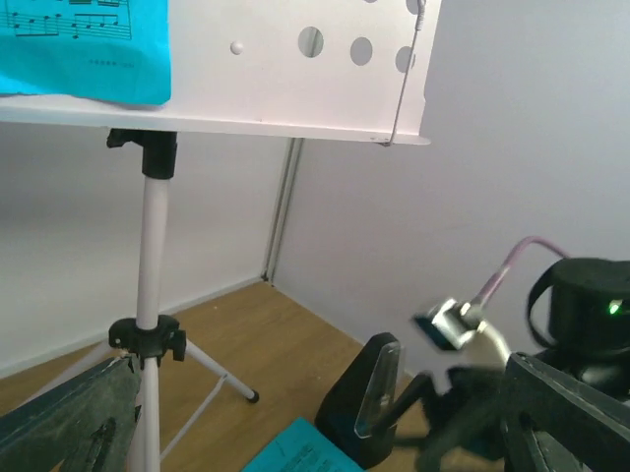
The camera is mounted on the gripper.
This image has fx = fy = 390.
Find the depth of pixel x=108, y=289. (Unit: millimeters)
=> 679 millimeters.
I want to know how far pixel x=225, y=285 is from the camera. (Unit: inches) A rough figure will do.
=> 37 inches.
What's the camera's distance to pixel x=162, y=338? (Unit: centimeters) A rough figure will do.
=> 36 centimeters.
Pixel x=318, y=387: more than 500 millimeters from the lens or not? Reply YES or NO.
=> YES.
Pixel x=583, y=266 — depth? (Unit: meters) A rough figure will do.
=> 0.31 meters.
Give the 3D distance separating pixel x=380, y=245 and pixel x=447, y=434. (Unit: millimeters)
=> 612 millimeters.
